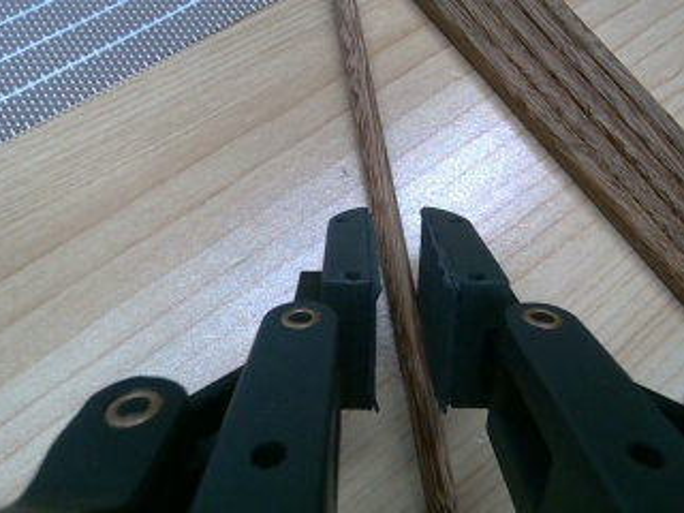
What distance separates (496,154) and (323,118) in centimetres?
4.8

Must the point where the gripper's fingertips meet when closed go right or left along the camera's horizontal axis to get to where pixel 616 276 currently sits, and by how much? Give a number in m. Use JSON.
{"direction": "right", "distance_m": 0.052}

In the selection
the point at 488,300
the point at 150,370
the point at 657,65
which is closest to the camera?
the point at 488,300

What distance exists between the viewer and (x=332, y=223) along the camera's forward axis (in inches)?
3.83

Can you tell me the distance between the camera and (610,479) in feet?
0.15

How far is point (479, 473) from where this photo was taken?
0.320ft

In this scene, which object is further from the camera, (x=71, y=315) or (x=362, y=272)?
(x=71, y=315)

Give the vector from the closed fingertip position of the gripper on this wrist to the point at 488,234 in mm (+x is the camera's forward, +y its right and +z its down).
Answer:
(4, 21, -8)

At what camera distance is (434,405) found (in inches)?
3.93

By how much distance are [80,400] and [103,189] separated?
0.171 ft

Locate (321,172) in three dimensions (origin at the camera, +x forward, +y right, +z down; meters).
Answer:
(0.122, -0.005, -0.022)

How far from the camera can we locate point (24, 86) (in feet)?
0.44

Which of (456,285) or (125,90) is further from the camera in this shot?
(125,90)

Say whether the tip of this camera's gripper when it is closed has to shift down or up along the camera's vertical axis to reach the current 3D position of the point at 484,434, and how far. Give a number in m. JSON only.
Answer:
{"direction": "down", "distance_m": 0.037}

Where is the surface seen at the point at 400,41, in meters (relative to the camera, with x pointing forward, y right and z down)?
(0.135, 0.017, -0.063)

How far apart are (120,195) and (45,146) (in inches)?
1.05

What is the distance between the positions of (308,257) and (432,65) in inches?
2.64

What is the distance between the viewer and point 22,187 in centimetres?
12.3

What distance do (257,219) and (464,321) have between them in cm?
6.2

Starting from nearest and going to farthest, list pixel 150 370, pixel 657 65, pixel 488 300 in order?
pixel 488 300 → pixel 150 370 → pixel 657 65

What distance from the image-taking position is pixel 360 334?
7.9 cm

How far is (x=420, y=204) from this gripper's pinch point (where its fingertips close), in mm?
17

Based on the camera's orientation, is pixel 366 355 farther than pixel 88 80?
No

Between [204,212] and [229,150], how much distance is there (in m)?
0.02

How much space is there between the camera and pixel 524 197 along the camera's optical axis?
0.12 m

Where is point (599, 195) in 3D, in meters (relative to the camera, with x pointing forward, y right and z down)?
(0.115, 0.066, -0.016)

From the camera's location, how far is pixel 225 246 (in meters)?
0.12
